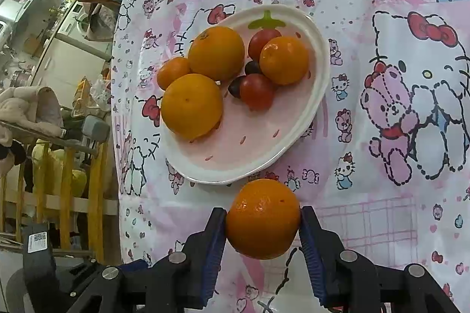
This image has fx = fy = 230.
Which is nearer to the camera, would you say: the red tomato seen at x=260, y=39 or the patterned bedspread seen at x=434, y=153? I'd say the patterned bedspread.
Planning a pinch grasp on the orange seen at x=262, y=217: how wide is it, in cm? Around 3.4 cm, I'd say.
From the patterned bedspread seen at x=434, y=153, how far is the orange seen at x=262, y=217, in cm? ~11.6 cm
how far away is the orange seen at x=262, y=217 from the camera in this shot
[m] Approximately 0.104 m.
